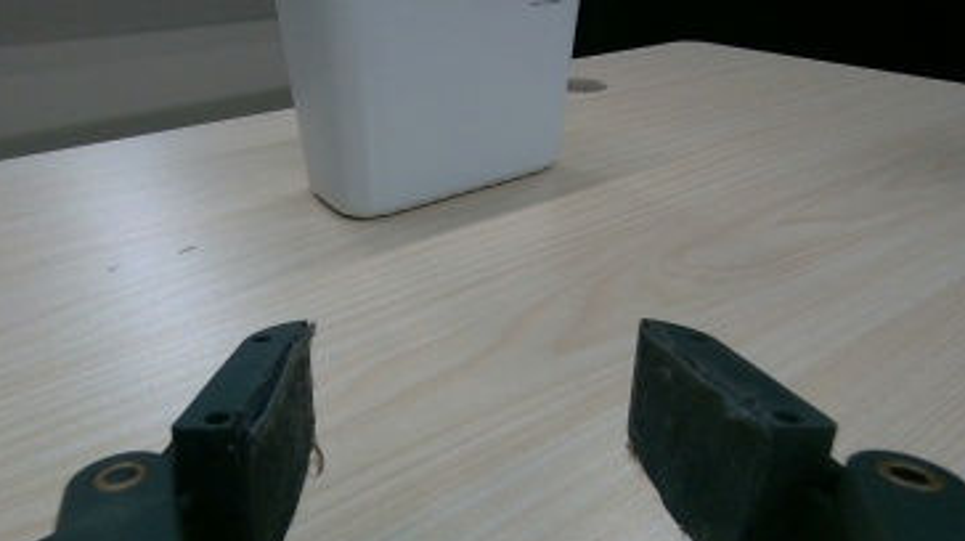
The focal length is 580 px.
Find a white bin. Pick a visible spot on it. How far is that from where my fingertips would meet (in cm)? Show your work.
Where the fingertips would meet: pixel (475, 356), depth ≈ 11.4 cm
White bin: pixel (428, 78), depth ≈ 26.1 cm
Forward = object depth - fingertip depth = 26.1 - 11.4 = 14.7 cm
Right of the fingertips ≈ -0.9 cm
Down from the fingertips ≈ -11.7 cm
Straight-line distance = √(forward² + right² + down²) = √(14.7² + (-0.9)² + (-11.7)²) = 18.8 cm
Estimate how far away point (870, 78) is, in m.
0.503
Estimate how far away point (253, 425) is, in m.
0.072
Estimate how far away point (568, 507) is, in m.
0.151
